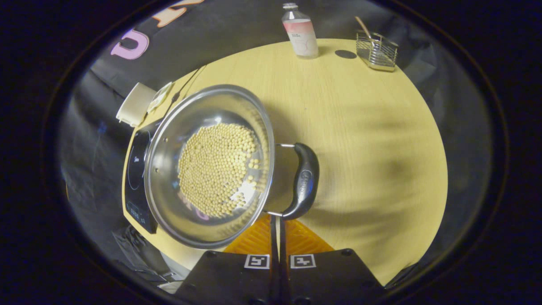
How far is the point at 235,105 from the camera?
215mm

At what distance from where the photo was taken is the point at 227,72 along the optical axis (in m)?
0.36

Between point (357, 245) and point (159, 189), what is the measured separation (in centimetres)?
37.2

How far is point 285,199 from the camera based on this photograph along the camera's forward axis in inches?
7.60

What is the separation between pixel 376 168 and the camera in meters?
0.17

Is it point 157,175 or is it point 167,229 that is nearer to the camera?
point 167,229

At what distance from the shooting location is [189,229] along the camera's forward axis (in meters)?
0.18

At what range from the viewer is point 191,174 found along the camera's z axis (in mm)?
247

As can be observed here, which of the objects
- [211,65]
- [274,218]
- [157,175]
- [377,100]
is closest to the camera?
[274,218]

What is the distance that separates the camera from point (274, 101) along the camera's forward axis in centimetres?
26.1

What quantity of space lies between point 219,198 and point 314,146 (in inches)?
6.96

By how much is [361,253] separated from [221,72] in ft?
1.95

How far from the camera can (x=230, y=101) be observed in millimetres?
212

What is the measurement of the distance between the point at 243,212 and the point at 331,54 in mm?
443

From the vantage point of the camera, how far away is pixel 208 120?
0.26 meters

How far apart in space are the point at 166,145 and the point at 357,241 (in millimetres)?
401

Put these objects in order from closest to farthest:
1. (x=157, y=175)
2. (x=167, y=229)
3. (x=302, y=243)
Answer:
(x=302, y=243) < (x=167, y=229) < (x=157, y=175)

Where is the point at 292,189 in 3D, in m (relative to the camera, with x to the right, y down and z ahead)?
(0.030, 0.059, 0.195)

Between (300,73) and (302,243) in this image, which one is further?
(300,73)

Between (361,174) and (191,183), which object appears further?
(191,183)

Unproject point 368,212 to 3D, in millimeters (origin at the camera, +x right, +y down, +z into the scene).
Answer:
(136, 93, 149)

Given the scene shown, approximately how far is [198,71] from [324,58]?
470 millimetres

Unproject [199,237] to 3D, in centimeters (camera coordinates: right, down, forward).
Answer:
(-11.0, 14.4, 16.0)
